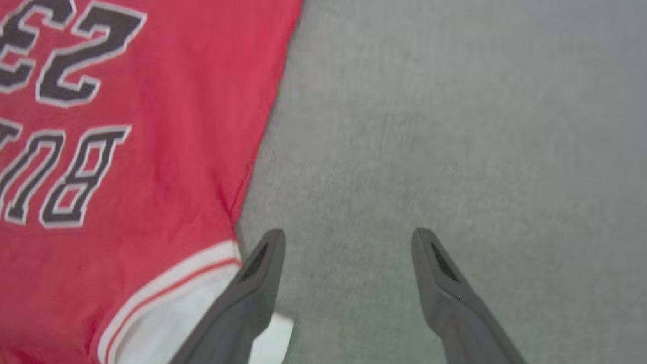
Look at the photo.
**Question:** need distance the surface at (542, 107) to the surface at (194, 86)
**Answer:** Looks like 23.8 centimetres.

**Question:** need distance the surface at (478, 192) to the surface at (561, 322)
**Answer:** Looks like 8.8 centimetres.

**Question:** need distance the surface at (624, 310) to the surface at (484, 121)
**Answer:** Looks like 14.5 centimetres.

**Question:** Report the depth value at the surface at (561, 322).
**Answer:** Maybe 17.4 centimetres.

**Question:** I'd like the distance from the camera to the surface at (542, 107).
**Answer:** Roughly 21.2 centimetres from the viewpoint.

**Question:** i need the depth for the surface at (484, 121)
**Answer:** I'd estimate 20.6 centimetres.

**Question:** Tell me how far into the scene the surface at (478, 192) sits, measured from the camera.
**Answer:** Its depth is about 19.3 centimetres.

